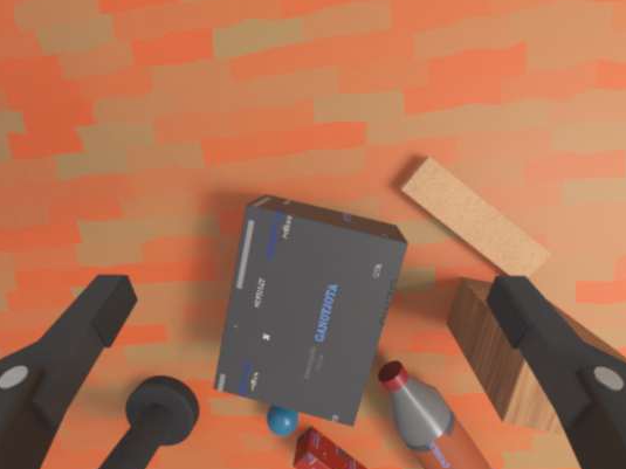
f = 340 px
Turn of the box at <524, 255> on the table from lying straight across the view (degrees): 37
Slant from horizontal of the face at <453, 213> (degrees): 0
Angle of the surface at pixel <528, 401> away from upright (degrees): 90
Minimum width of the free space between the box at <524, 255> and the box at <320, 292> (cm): 3.1
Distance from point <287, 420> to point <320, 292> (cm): 18.5
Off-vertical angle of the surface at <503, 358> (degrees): 0
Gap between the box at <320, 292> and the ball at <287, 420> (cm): 4.4
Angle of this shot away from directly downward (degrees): 15
